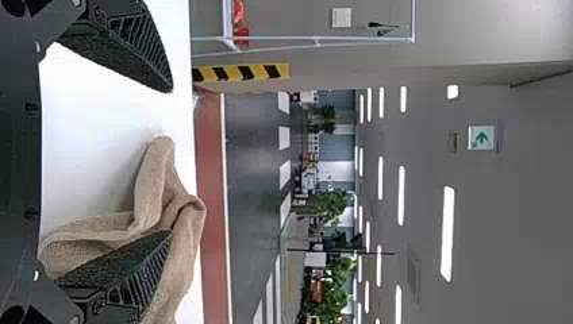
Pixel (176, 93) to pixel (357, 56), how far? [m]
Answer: 1.688 m
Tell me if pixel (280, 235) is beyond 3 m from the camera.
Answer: yes
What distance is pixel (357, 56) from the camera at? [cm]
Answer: 194.0 cm
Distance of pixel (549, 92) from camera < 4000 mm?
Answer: yes
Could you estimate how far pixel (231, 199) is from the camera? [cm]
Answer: 337.6 cm
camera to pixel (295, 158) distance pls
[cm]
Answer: 979.0 cm
